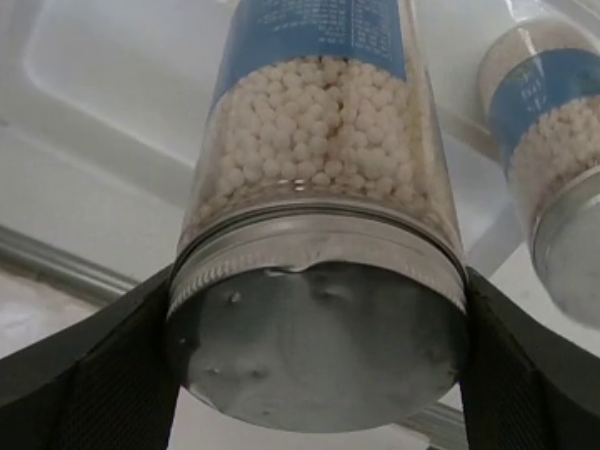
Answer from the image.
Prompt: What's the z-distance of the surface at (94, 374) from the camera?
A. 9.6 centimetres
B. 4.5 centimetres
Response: A.

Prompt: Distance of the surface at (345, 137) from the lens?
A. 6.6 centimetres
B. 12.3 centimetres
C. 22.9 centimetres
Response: B.

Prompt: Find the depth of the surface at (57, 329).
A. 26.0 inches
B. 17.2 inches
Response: B.

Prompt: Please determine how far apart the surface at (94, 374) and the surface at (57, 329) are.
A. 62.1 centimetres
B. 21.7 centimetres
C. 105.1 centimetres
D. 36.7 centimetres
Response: D.

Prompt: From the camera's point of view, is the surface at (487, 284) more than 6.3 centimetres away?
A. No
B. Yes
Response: B.

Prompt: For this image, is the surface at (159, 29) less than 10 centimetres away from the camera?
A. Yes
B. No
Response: B.

